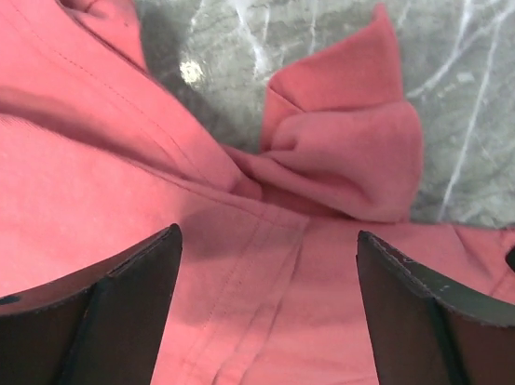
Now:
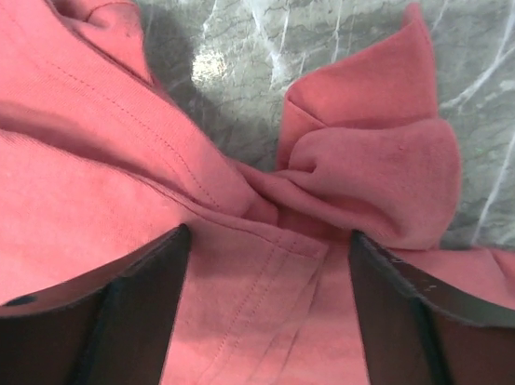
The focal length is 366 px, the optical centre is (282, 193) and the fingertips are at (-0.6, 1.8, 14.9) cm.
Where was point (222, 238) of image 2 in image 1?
[211, 212]
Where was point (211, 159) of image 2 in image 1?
[202, 140]
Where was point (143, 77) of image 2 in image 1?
[139, 64]
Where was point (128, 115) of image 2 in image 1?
[123, 100]
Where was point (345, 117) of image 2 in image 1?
[322, 104]
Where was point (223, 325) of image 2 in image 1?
[211, 297]
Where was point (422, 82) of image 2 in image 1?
[389, 71]
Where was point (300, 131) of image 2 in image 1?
[281, 116]
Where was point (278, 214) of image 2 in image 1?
[263, 191]
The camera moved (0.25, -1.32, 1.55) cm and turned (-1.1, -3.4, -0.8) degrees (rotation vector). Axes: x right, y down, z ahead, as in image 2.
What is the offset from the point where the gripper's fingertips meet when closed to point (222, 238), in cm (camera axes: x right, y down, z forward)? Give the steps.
Match in image 1: (211, 212)
Lens distortion: small
With the camera's turn undone = (211, 212) rotated by (1.1, 3.4, 0.8) degrees = (233, 204)
Disparity in y = 204 - 238 = -34 px
Pixels from centre = 204 - 193 = 11 px
Depth = (focal length * move down - pixels from centre * move ahead) / disparity = (366 * (-1.32) - 11 * 1.55) / (-34) = (-483.12 - 17.05) / (-34) = -500.17 / (-34) = 14.7 cm
Right of the camera = (x - centre x) * depth / focal length = (222 - 282) * 14.7 / 366 = -2.4 cm
Down from the camera = (y - centre y) * depth / focal length = (238 - 193) * 14.7 / 366 = 1.8 cm
From the fingertips = (right, down, depth) - fingertips = (-2.4, 1.8, 14.7) - (-0.6, 1.8, 14.9) = (-1.8, 0.0, -0.2) cm
Between the fingers? yes
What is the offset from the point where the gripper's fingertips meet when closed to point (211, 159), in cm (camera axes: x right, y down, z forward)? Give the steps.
Match in image 1: (202, 140)
Lens distortion: small
With the camera's turn undone = (202, 140) rotated by (1.1, 3.4, 0.8) degrees = (225, 132)
Disparity in y = 132 - 159 = -27 px
Pixels from centre = 132 - 193 = -61 px
Depth = (focal length * move down - pixels from centre * move ahead) / disparity = (366 * (-1.32) - (-61) * 1.55) / (-27) = (-483.12 - (-94.55)) / (-27) = -388.57 / (-27) = 14.4 cm
Right of the camera = (x - centre x) * depth / focal length = (211 - 282) * 14.4 / 366 = -2.8 cm
Down from the camera = (y - centre y) * depth / focal length = (159 - 193) * 14.4 / 366 = -1.3 cm
From the fingertips = (right, down, depth) - fingertips = (-2.8, -1.3, 14.4) - (-0.6, 1.8, 14.9) = (-2.2, -3.1, -0.5) cm
Between the fingers? no
